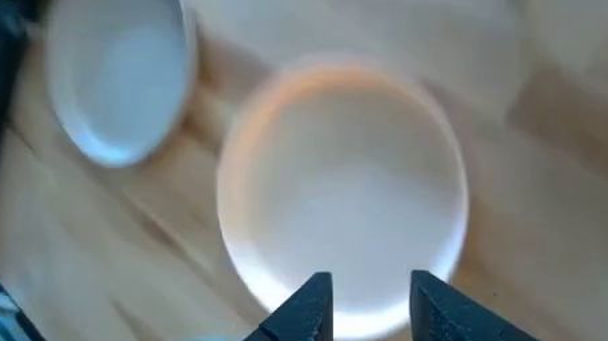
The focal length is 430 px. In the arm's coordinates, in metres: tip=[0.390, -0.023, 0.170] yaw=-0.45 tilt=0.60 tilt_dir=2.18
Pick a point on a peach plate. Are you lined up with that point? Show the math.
Peach plate: pixel (343, 196)
Going straight down, the gripper lands at: (500, 227)
Gap right in the image ≈ -0.104 m
Gap up in the image ≈ 0.017 m
Image right, in the arm's axes = (cos(yaw), sin(yaw)) = (cos(-0.45), sin(-0.45)) = (0.900, -0.435)
Image up, in the arm's axes = (-sin(yaw), cos(yaw)) = (0.435, 0.900)
Move = gap right · image right + gap up · image up = -0.104 · (0.900, -0.435) + 0.017 · (0.435, 0.900) = (-0.086, 0.061) m
Goal = tip + move = (0.390, -0.023) + (-0.086, 0.061) = (0.304, 0.038) m
Length of the move = √((-0.086)² + 0.061²) = 0.105 m
Lined up (within 0.02 m)? 0.105 ≥ 0.02, so no
